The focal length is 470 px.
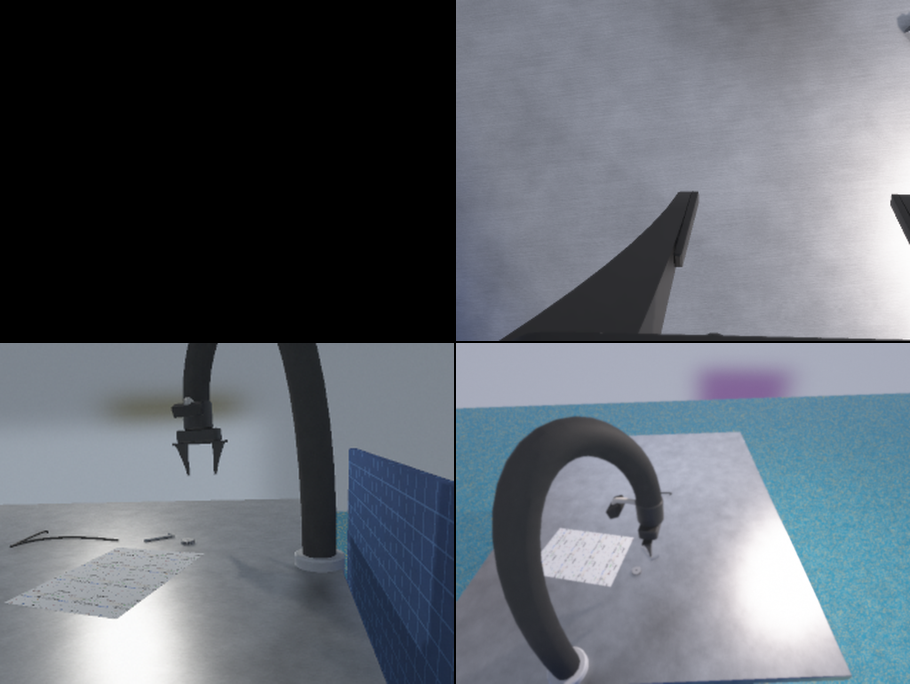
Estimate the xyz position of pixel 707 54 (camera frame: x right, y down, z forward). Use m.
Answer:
(0.015, -0.069, 0.277)

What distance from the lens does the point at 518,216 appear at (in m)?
0.35

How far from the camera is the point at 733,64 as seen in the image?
10.87 inches

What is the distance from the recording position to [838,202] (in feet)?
0.99

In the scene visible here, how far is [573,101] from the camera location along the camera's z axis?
306 mm

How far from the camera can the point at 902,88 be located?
10.34 inches

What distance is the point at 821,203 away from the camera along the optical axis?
0.30 meters

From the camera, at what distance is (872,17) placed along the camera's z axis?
249mm

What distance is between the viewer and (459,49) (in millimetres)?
305

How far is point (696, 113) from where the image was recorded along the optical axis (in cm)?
29.4
